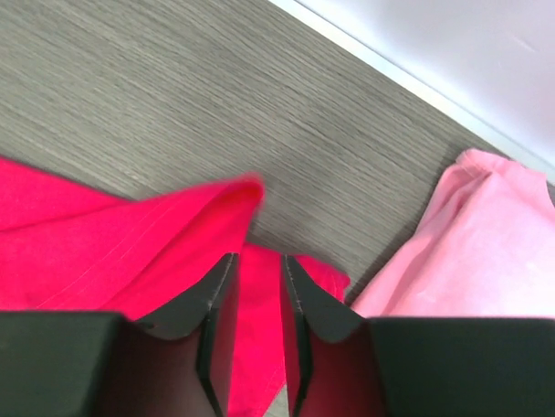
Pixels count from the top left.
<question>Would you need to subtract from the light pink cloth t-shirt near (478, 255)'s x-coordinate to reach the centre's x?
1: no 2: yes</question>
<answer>2</answer>
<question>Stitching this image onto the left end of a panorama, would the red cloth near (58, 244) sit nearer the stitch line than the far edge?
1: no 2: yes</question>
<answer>1</answer>
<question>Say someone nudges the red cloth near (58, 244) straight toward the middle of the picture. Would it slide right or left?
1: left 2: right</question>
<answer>2</answer>
